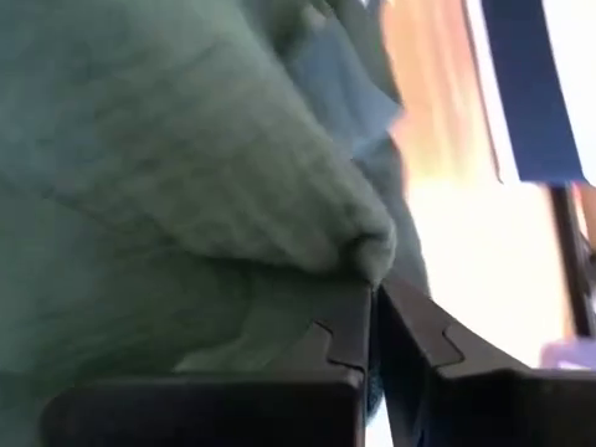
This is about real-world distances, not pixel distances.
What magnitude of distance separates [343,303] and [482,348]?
28 mm

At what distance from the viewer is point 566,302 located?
0.45 meters

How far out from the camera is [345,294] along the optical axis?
0.280 feet

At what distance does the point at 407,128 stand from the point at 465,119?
0.08m

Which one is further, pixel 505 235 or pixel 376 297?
pixel 505 235

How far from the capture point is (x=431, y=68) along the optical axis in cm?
33.1

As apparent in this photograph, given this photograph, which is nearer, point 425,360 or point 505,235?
point 425,360

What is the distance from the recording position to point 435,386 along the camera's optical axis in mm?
59

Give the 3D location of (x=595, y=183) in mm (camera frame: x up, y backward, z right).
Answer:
(32, -295, 232)

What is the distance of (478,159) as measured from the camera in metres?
0.36

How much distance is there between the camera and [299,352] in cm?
6.3

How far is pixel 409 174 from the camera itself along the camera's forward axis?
0.31 metres

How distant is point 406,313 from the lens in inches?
2.99

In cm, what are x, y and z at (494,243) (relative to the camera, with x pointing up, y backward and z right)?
(-1.9, -36.8, 18.6)

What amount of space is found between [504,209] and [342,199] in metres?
0.33

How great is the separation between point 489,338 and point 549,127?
0.19 meters

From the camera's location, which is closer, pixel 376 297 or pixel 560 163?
pixel 376 297
